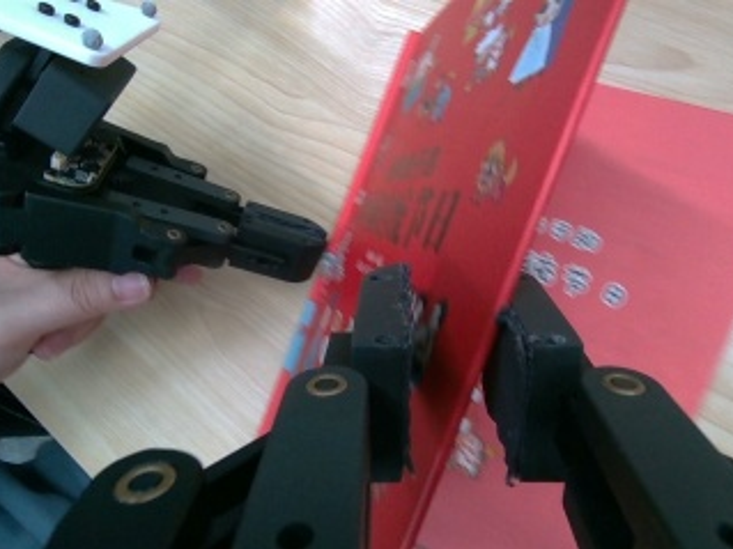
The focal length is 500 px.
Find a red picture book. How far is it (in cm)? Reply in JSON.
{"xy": [469, 207], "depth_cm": 10.7}
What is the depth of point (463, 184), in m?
0.120
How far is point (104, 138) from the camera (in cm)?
20.6
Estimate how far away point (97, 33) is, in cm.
14.7
